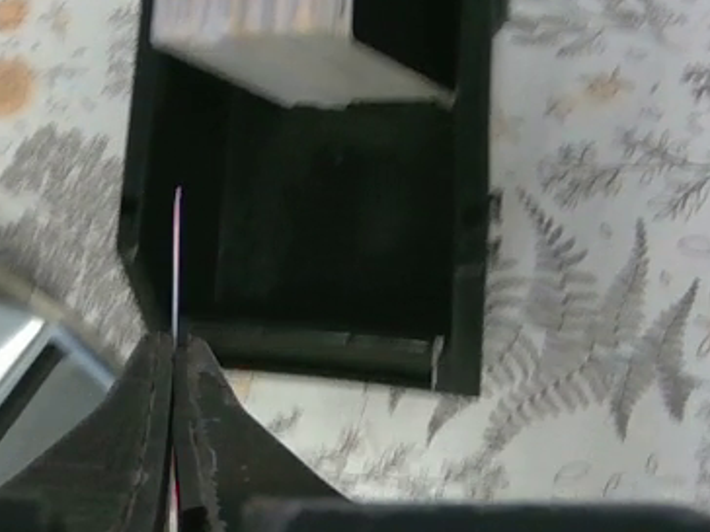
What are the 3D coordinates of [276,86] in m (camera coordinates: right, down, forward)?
(-0.031, -0.069, 0.325)

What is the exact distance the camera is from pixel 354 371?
0.311 metres

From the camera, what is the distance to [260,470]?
8.5 centimetres

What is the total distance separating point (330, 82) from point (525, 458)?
6.16 inches

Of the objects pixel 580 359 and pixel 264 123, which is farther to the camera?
pixel 264 123

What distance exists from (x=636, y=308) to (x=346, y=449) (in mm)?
118

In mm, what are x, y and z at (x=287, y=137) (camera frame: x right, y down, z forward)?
(-29, -54, 354)

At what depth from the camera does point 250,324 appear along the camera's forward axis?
1.016 feet

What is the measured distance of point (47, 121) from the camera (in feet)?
1.235

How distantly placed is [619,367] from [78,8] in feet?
0.910

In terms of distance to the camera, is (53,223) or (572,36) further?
(53,223)

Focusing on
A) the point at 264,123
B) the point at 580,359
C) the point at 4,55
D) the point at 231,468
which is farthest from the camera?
the point at 4,55

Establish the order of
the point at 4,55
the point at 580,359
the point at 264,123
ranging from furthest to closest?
the point at 4,55, the point at 264,123, the point at 580,359

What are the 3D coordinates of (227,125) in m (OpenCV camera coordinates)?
(-0.053, -0.057, 0.341)

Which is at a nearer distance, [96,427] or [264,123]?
[96,427]

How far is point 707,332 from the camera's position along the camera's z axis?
1.064 ft

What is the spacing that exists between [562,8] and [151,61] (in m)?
0.162

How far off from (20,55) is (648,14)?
0.270 meters

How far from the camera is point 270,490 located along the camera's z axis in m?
0.080

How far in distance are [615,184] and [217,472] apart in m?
0.277

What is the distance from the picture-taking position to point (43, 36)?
0.382m

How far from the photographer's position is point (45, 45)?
15.00 inches

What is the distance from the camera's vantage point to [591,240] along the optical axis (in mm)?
333
